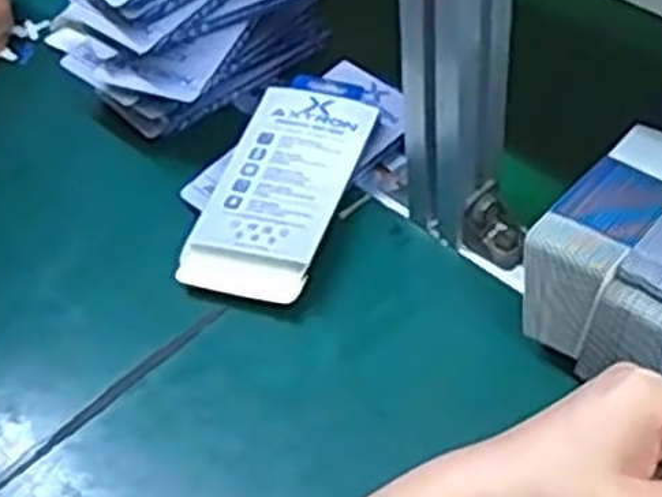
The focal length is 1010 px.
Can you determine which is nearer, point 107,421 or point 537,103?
point 107,421

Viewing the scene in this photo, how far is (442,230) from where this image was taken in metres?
0.596

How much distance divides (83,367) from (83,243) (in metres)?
0.096

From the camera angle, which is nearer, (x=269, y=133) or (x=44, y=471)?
(x=44, y=471)

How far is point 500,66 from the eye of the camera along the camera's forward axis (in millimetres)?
533

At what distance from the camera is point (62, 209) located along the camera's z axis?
25.89 inches

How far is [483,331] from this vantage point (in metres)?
0.566

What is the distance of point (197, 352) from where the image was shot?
57.1 cm

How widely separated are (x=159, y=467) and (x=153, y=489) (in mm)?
12

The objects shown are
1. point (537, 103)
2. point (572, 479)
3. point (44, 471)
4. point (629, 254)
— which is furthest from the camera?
point (537, 103)

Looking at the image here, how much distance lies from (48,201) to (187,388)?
18.5 centimetres

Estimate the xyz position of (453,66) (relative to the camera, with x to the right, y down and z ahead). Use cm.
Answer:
(6.3, -9.3, 52.2)

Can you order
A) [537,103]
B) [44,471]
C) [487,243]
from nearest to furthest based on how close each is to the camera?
[44,471] < [487,243] < [537,103]

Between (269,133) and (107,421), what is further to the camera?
(269,133)

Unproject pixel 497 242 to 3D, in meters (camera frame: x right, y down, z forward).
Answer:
(0.099, -0.003, 0.597)

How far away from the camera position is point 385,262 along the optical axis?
0.603 meters

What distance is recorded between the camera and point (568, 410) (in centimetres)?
39.8

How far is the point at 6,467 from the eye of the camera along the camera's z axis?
1.742 feet

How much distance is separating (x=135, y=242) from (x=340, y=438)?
0.192 m

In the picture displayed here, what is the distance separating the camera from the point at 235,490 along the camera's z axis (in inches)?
20.19

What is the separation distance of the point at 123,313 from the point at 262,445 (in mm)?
127

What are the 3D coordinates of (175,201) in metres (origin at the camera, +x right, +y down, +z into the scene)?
(-0.098, -0.029, 0.643)

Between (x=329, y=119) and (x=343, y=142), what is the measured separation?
20mm
